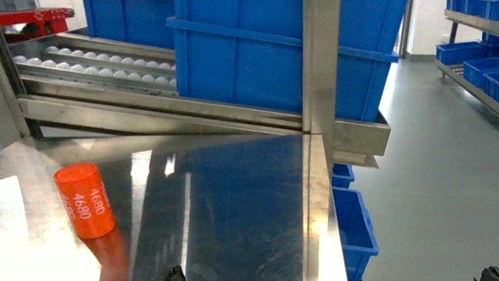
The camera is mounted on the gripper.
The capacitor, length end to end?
about 9.6 cm

